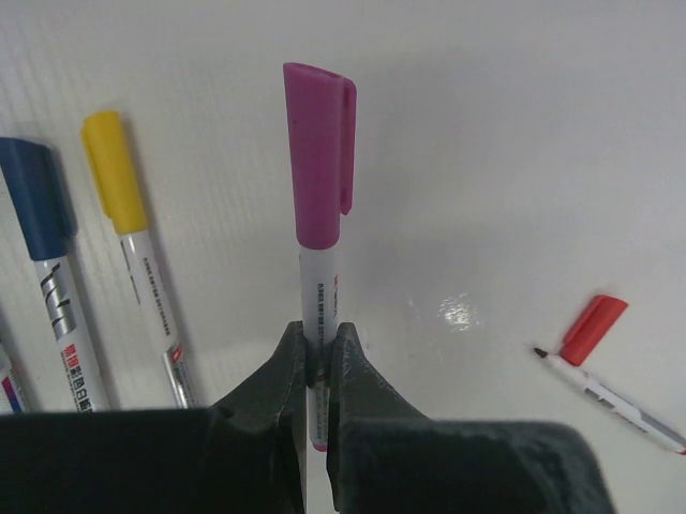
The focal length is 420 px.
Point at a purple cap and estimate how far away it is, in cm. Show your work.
Pixel: (319, 96)
Edges: (290, 157), (353, 152)
Size in pixels = √((353 - 290)² + (157 - 152)²) = 63 px
True size ≈ 1.3 cm
Distance from the camera = focal length · true size / size in pixels = 420 · 1.3 / 63 = 8.7 cm
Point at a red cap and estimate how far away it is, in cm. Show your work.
Pixel: (598, 316)
Edges: (565, 359), (613, 297)
Size in pixels = √((613 - 565)² + (359 - 297)²) = 78 px
True size ≈ 4.0 cm
Distance from the camera = focal length · true size / size in pixels = 420 · 4.0 / 78 = 21.5 cm
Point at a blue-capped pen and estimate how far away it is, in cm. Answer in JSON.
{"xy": [27, 165], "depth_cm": 13.6}
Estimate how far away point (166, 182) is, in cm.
15.6
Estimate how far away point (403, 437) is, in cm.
3.6
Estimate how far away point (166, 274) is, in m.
0.16
